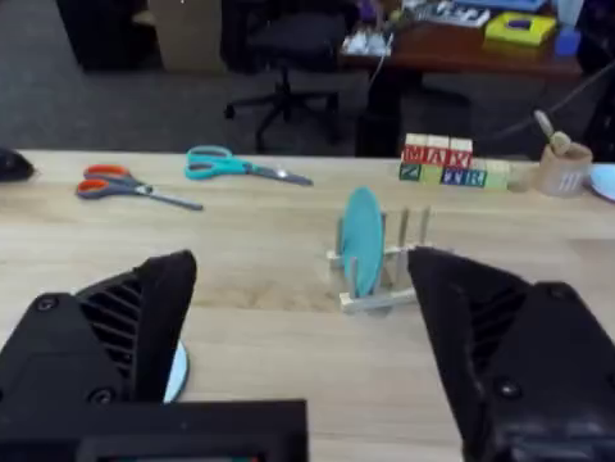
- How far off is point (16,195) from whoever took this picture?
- approx. 671 mm
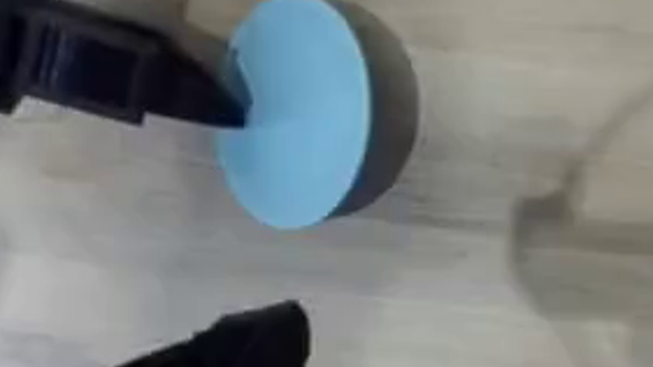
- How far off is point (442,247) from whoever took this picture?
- approx. 435 mm
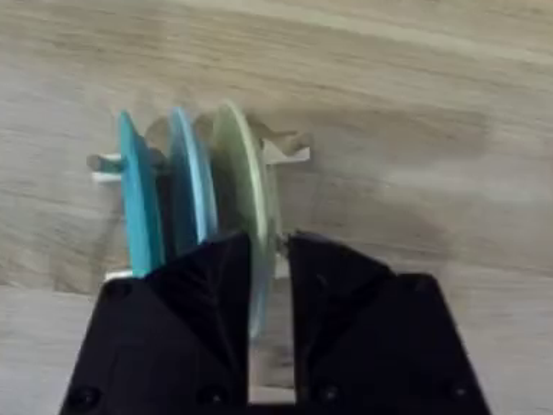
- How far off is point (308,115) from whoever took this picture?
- approx. 327 mm
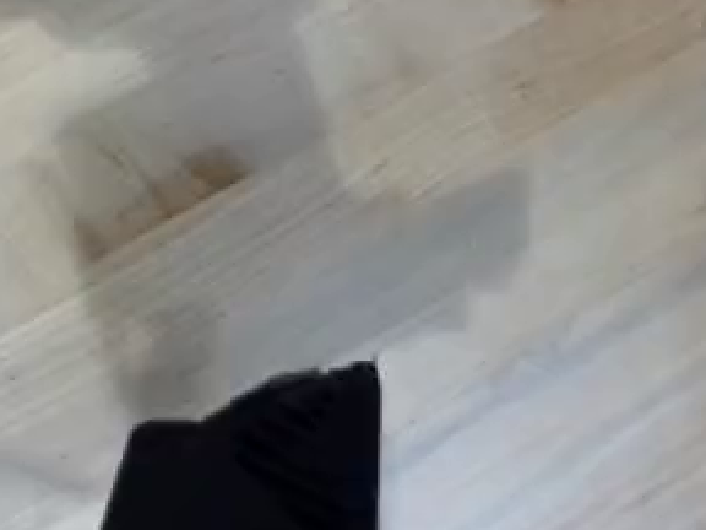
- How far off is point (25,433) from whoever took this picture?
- approx. 376 mm
